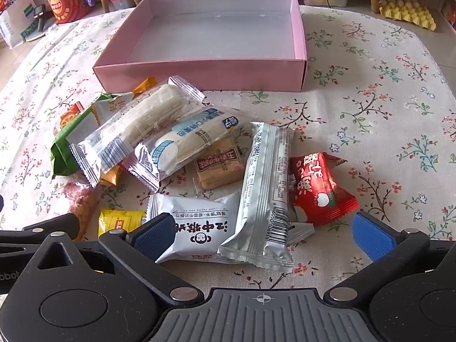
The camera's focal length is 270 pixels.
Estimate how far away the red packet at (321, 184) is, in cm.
22.0
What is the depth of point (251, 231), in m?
0.17
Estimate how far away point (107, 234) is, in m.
0.08
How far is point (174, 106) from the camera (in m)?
0.23
